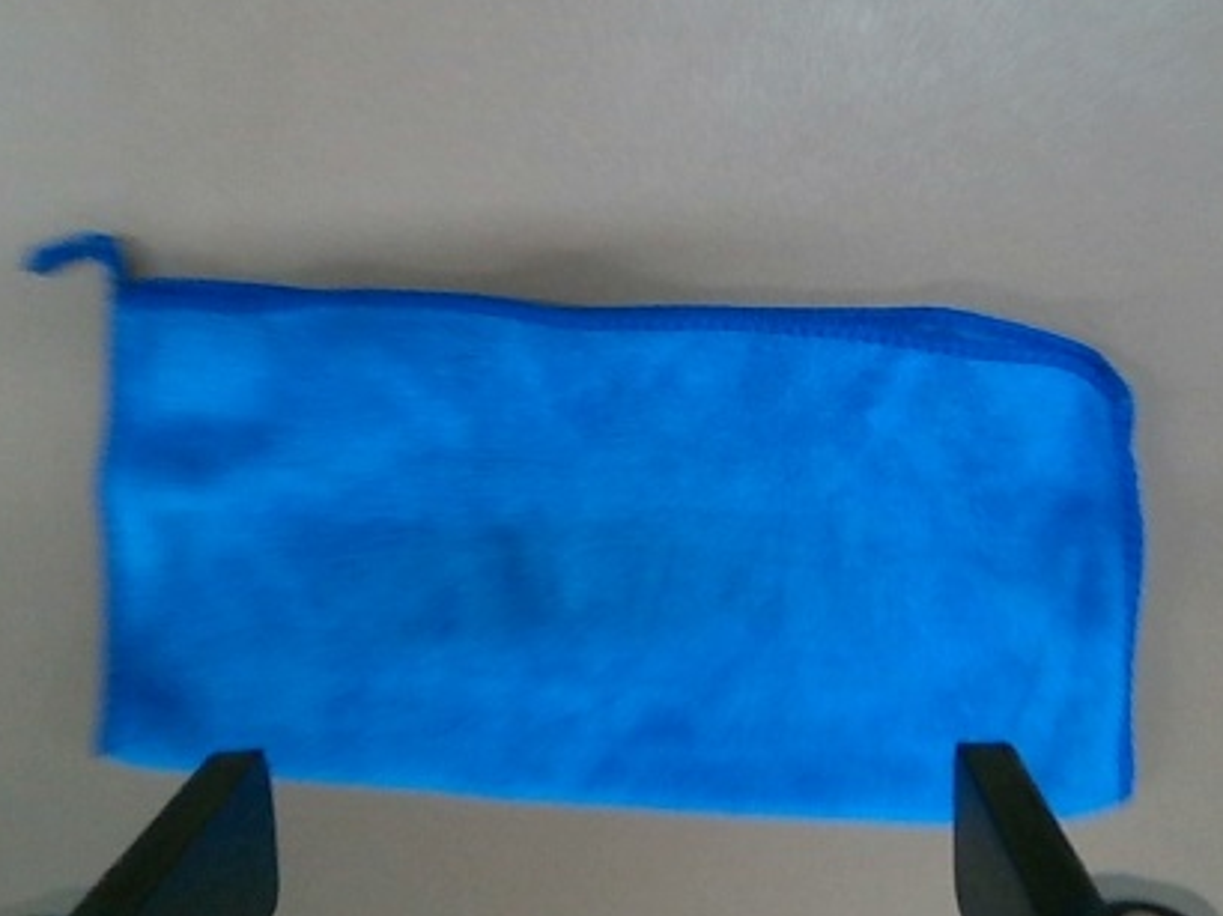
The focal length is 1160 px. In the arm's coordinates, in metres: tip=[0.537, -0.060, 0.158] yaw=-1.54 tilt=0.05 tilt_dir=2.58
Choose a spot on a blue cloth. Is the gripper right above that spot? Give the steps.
Blue cloth: pixel (678, 559)
Where the gripper would land: (662, 473)
Offset right in the image ≈ 0.004 m
Offset up in the image ≈ -0.025 m
Image right, in the arm's axes = (cos(yaw), sin(yaw)) = (cos(-1.54), sin(-1.54)) = (0.031, -1.000)
Image up, in the arm's axes = (-sin(yaw), cos(yaw)) = (1.000, 0.031)
Move = offset right × image right + offset up × image up = 0.004 × (0.031, -1.000) + (-0.025) × (1.000, 0.031) = (-0.025, -0.005) m
Target = tip + move = (0.537, -0.060) + (-0.025, -0.005) = (0.512, -0.065) m
Length of the move = √((-0.025)² + (-0.005)²) = 0.025 m
Lined up (within 0.02 m)? 0.025 ≥ 0.02, so no
